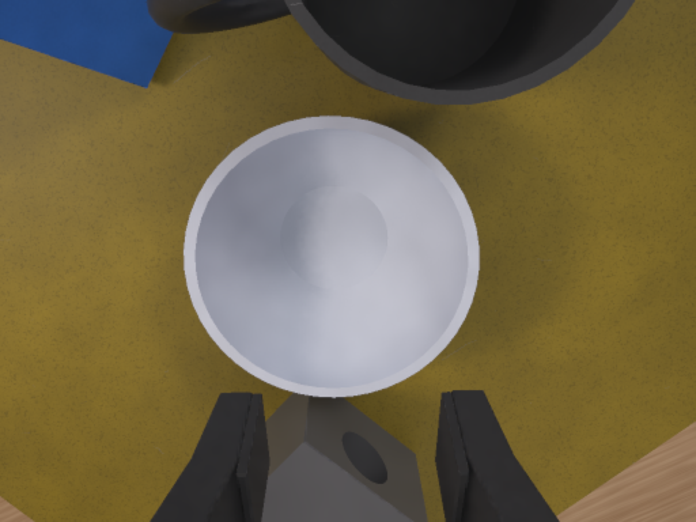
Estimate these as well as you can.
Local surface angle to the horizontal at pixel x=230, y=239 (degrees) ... 53 degrees
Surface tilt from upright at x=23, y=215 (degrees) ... 90 degrees
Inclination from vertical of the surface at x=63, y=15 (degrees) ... 29 degrees
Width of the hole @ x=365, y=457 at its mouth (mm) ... 25 millimeters
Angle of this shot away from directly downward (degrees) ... 18 degrees
